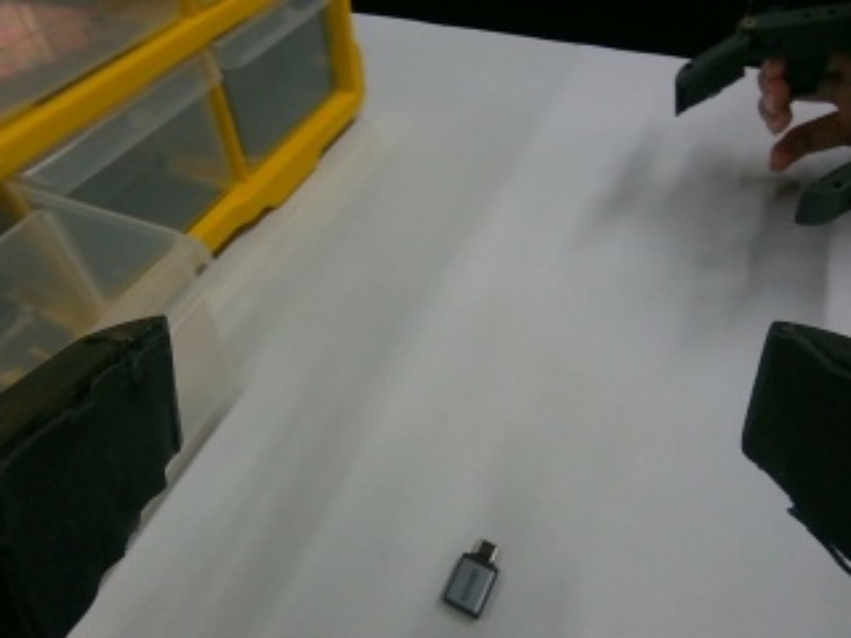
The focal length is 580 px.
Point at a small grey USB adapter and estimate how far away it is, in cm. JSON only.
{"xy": [474, 575], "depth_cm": 21.1}
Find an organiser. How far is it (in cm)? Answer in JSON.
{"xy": [142, 166], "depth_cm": 27.5}
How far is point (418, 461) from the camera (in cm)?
24.8
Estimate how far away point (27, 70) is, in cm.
21.5
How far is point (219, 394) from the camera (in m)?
0.27
